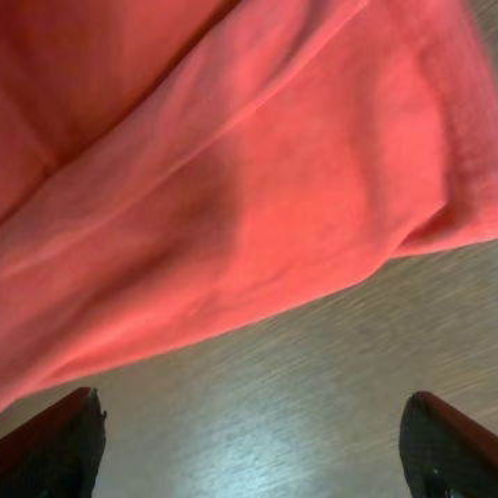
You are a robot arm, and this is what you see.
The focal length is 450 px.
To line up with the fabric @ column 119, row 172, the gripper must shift left.
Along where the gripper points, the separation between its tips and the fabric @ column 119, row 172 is 13.7 cm.
